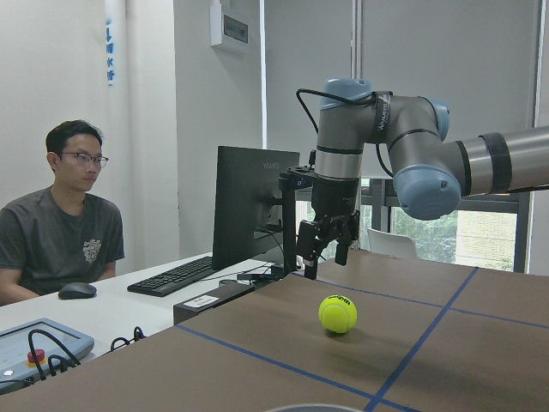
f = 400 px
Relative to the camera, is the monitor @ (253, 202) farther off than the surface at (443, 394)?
Yes.
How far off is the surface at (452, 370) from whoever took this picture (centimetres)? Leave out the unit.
59.5
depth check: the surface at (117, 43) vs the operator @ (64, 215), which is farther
surface at (117, 43)
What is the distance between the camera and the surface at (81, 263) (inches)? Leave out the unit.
59.5
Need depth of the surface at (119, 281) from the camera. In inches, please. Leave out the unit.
53.3
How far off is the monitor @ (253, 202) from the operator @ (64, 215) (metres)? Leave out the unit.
0.802
